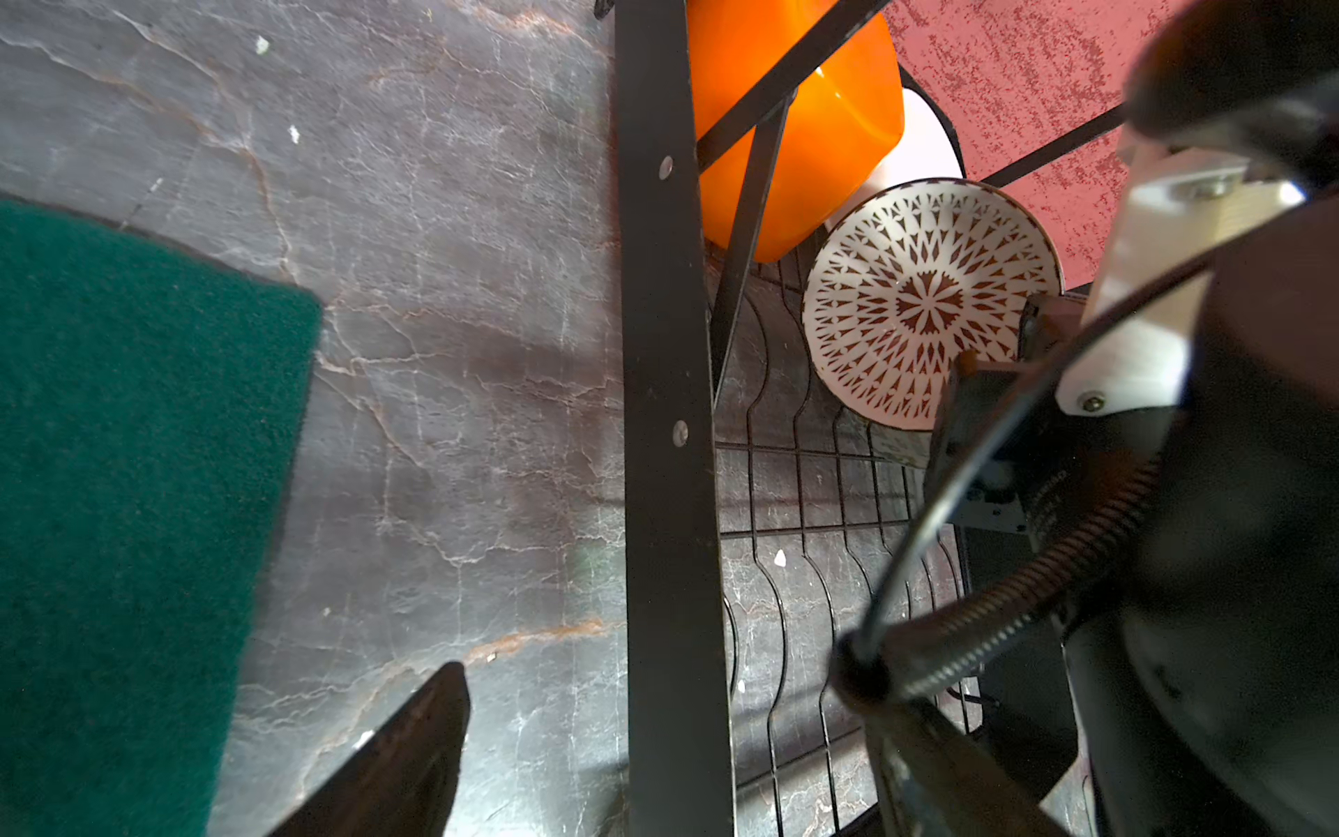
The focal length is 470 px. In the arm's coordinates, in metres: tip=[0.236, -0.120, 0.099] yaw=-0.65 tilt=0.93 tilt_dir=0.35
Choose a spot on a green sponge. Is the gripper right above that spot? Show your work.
Green sponge: at (155, 353)
Going straight down, the gripper lands at: (502, 633)
Gap right in the picture ~ -0.099 m
Gap up in the picture ~ 0.071 m
Picture right, in the arm's axes = (cos(yaw), sin(yaw)) = (cos(-0.65), sin(-0.65)) = (0.796, -0.605)
Picture up, in the arm's axes = (-sin(yaw), cos(yaw)) = (0.605, 0.796)
Move = gap right * picture right + gap up * picture up = -0.099 * (0.796, -0.605) + 0.071 * (0.605, 0.796) = (-0.036, 0.116) m
Target = tip + move = (0.236, -0.120) + (-0.036, 0.116) = (0.200, -0.004) m
Length of the move = sqrt((-0.036)**2 + 0.116**2) = 0.121 m
Lined up (within 0.02 m)? 0.121 >= 0.02, so no
